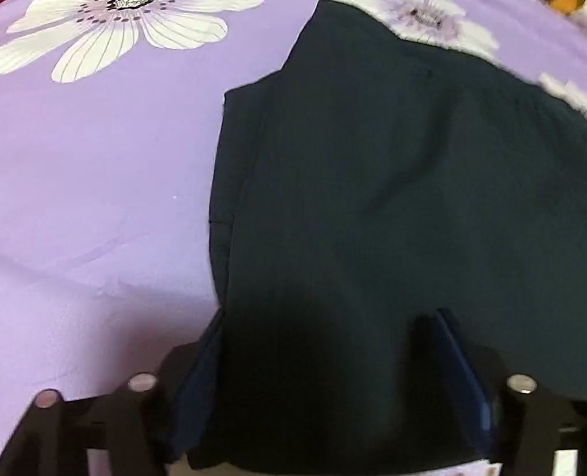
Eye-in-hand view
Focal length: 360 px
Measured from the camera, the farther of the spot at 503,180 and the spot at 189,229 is the spot at 503,180.
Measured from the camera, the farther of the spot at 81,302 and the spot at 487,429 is the spot at 81,302.
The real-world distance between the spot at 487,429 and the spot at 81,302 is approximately 150 millimeters.
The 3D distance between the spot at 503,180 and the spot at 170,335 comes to 198 millimeters.
